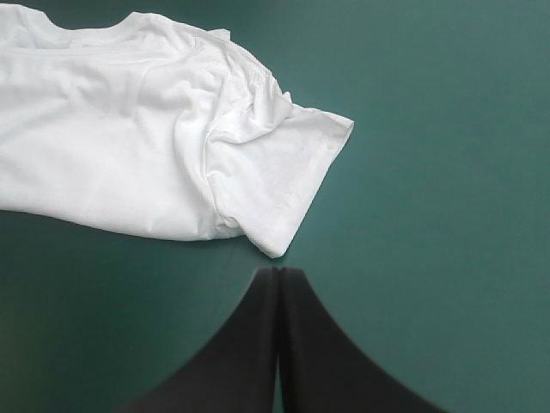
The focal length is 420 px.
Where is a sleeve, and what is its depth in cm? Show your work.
Position in the image: (273, 148)
Edges: (214, 133), (316, 191)
Size in pixels = √((316 - 214)² + (191 - 133)²) = 117 px
True size ≈ 12.9 cm
Distance from the camera = focal length × true size / size in pixels = 420 × 12.9 / 117 = 46.3 cm
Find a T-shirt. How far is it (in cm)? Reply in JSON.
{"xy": [146, 128], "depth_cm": 47.8}
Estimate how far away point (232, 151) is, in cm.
46.9
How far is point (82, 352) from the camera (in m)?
0.384
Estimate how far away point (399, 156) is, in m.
0.472
